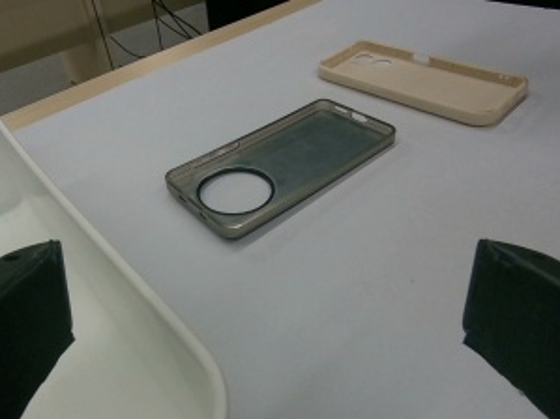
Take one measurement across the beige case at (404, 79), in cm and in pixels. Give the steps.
True size ≈ 17.4 cm
Endpoints: (322, 60), (514, 105)
Size in pixels = √((514 − 322)² + (105 − 60)²) = 197 px
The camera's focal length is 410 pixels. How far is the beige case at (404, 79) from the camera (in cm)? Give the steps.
Depth = focal length × true size / size in pixels = 410 × 17.4 / 197 = 36.2 cm
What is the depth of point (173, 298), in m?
0.23
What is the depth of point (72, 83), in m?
2.12
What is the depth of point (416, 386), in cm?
17.9
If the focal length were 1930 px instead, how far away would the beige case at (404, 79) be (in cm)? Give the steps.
Depth = focal length × true size / size in pixels = 1930 × 17.4 / 197 = 170.5 cm
